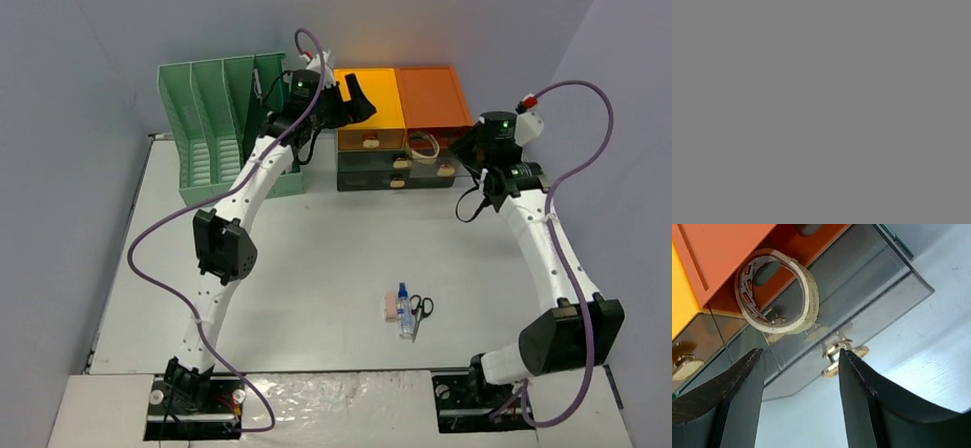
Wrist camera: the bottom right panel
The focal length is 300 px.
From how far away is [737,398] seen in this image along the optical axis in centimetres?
9.6

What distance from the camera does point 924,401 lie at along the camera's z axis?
0.085 metres

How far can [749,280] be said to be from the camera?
12.53 inches

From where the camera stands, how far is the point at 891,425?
6.4cm

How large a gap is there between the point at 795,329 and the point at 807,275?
2.01 inches

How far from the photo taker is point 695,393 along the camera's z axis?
0.292 feet

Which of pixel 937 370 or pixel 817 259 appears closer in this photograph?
pixel 817 259

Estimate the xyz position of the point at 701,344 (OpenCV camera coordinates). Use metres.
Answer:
(-0.130, 0.009, 0.316)

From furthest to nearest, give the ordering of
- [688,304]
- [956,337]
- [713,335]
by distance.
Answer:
[956,337]
[713,335]
[688,304]

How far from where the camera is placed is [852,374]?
0.114 m

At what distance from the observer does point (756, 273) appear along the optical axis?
0.321 meters

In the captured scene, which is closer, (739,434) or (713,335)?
(739,434)

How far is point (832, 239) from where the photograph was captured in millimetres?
277

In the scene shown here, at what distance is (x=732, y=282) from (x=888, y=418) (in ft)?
0.865

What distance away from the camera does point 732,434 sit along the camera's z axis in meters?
0.092

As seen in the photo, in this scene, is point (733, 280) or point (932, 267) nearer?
point (733, 280)

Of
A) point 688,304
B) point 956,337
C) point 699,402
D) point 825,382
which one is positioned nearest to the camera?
point 699,402

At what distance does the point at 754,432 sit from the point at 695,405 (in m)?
0.057

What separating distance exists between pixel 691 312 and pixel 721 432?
0.716 feet

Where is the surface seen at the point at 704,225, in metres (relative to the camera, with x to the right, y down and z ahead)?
(-0.113, -0.106, 0.273)

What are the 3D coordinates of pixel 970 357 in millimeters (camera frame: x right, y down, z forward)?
(175, 24, 366)

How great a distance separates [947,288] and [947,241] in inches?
2.40

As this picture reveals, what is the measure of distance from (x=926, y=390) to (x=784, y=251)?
24.7 cm
